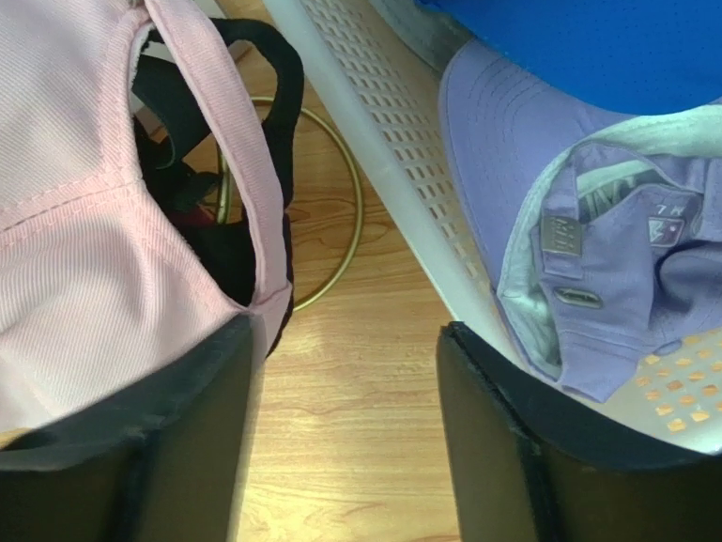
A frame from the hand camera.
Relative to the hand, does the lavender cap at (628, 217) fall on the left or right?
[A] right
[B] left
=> A
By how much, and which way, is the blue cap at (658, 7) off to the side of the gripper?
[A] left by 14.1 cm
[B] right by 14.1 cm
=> B
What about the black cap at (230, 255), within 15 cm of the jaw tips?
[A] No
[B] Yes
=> B
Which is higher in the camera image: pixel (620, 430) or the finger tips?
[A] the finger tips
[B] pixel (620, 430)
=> A
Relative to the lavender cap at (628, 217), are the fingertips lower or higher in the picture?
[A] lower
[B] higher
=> A
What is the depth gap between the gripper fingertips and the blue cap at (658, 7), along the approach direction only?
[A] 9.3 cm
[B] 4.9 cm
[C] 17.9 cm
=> C
